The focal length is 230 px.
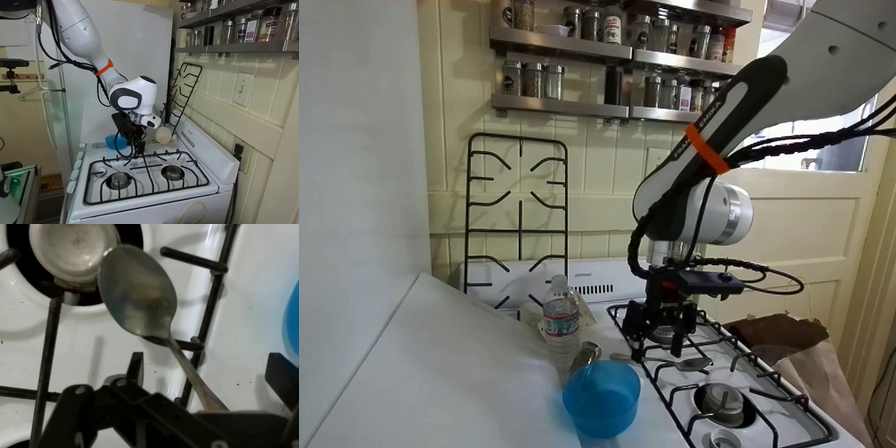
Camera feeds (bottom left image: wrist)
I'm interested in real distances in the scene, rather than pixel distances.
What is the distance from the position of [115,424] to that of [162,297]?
0.246 ft

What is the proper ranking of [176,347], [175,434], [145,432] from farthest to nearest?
[176,347], [145,432], [175,434]

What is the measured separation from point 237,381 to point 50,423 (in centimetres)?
16.9

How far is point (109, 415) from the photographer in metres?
0.116

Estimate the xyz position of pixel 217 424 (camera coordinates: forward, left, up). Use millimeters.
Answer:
(84, -26, -33)

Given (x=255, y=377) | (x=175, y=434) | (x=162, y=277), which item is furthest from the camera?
(x=255, y=377)

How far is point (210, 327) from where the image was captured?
0.637 feet

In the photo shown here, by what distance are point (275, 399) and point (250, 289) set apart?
11.1 cm

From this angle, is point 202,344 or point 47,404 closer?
point 202,344

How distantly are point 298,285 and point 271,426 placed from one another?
13.9 cm

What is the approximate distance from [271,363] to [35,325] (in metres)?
0.185

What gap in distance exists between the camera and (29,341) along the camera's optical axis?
19.9 centimetres

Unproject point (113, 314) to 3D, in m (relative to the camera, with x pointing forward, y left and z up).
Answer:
(0.135, 0.021, 0.013)

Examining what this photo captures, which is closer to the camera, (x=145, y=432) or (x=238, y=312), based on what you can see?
(x=145, y=432)

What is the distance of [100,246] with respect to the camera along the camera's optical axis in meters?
0.172

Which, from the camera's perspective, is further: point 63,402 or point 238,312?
point 238,312

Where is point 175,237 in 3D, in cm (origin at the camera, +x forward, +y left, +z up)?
(19.5, -2.3, 8.5)

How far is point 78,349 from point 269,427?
0.164 meters

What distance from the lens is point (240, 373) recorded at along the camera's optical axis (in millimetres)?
207

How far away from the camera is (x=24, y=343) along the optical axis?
199 mm

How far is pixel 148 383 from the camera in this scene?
0.222m

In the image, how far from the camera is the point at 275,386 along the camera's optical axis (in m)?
0.143

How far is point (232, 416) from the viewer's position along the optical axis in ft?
0.302
